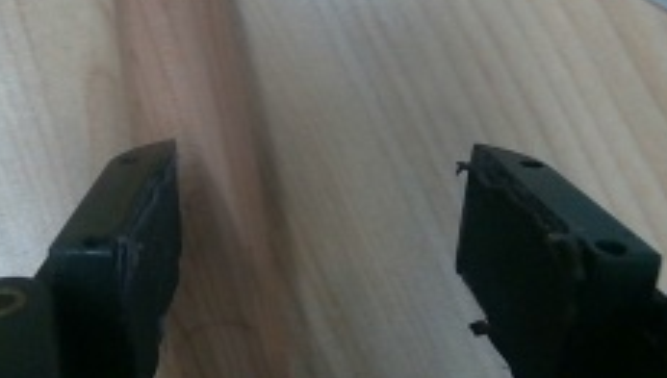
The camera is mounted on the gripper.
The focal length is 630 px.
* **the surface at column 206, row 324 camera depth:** 112 millimeters
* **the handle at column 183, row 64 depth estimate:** 114 millimeters
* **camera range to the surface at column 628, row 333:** 76 millimeters
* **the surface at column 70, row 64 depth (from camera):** 128 millimeters
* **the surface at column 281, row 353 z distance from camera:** 116 millimeters
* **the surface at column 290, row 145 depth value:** 139 millimeters
